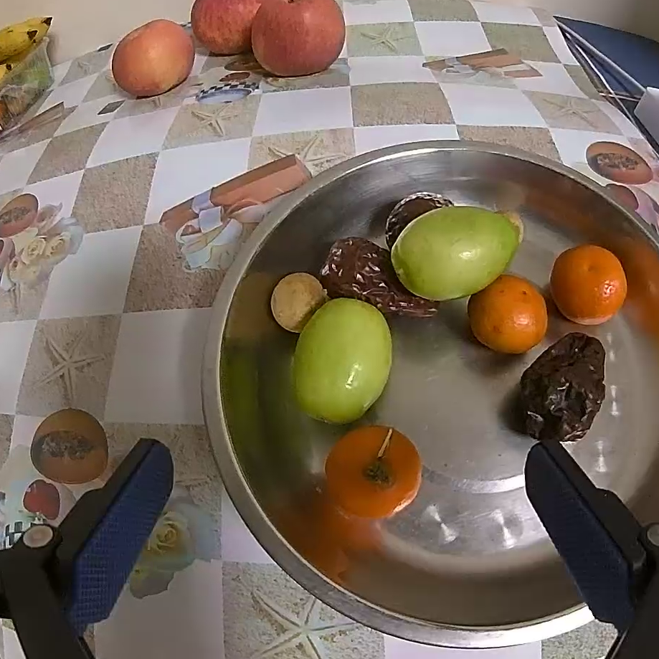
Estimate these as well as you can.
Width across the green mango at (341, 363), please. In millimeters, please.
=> 37
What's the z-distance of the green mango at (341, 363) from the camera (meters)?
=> 0.165
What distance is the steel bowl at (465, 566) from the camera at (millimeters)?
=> 154
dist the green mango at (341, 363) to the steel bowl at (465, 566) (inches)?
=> 3.9
